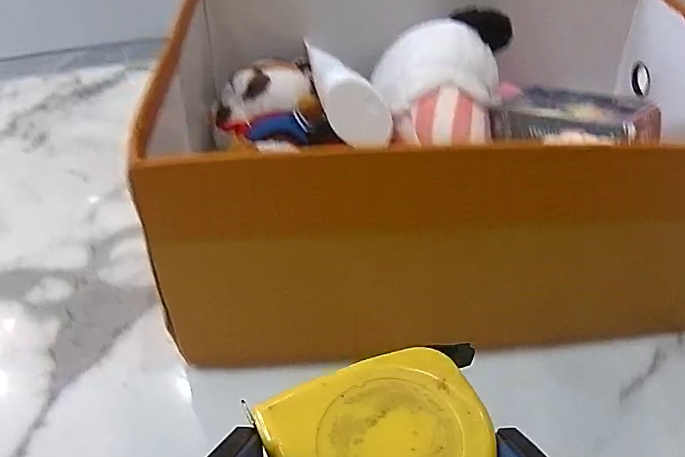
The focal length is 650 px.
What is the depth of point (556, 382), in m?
0.289
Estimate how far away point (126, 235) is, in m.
0.349
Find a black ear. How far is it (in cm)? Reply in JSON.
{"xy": [487, 28], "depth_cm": 35.7}
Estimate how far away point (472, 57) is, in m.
0.346
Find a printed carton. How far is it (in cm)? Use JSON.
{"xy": [576, 116], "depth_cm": 32.7}
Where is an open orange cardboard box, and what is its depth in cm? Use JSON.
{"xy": [464, 247], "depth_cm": 24.5}
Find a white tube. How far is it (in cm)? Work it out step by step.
Location: (346, 95)
Edge pixels: (323, 110), (368, 81)
Size in pixels = sqrt((368 - 323)^2 + (110 - 81)^2) = 54 px
Real size ≈ 2.6 cm
Depth = focal length * real size / size in pixels = 650 * 2.6 / 54 = 31.3 cm
